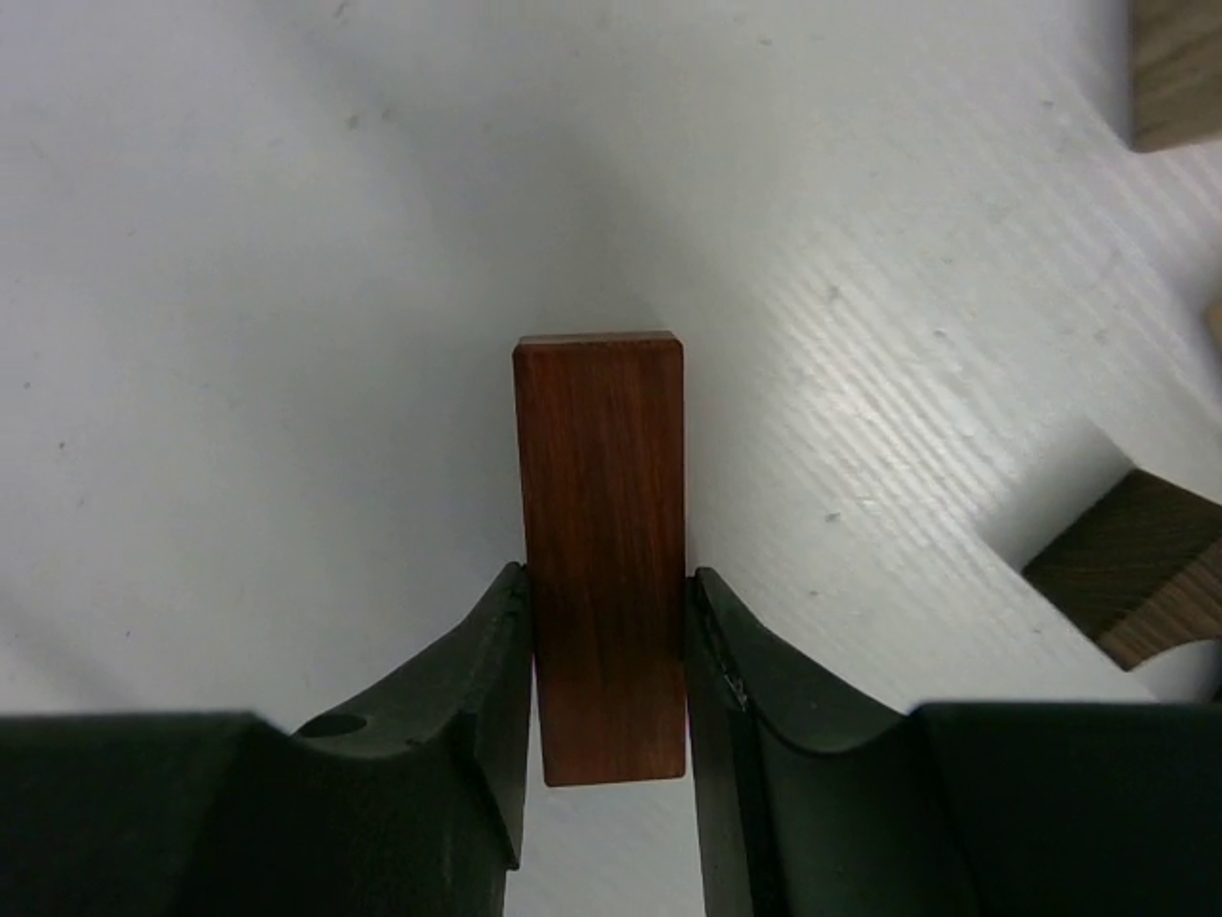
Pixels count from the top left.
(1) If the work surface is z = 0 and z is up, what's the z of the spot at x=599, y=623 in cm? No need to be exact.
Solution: 2
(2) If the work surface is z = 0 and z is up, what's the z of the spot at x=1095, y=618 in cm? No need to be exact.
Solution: 2
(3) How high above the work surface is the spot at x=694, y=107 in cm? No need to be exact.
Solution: 0
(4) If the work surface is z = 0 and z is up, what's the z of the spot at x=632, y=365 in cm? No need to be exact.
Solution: 2
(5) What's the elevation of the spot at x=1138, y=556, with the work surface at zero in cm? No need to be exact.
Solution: 2
